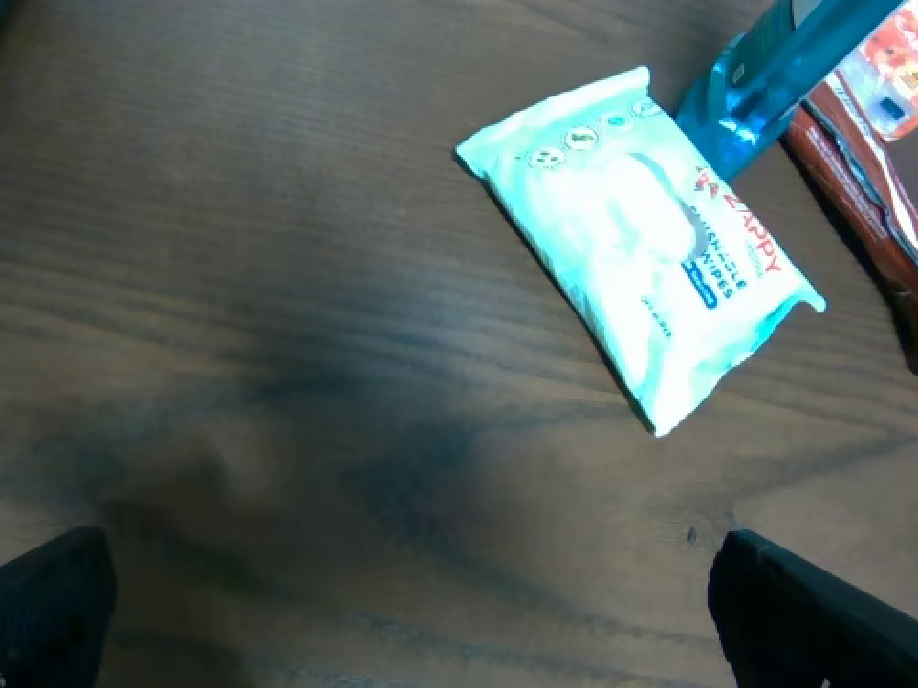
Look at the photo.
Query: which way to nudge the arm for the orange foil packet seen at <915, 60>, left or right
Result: Right
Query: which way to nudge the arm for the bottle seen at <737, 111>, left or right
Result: Right
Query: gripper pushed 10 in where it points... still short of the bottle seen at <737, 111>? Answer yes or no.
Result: No
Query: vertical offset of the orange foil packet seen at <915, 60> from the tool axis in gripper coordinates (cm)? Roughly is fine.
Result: 7 cm up
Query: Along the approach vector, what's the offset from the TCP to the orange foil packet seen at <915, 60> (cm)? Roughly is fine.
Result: 26 cm
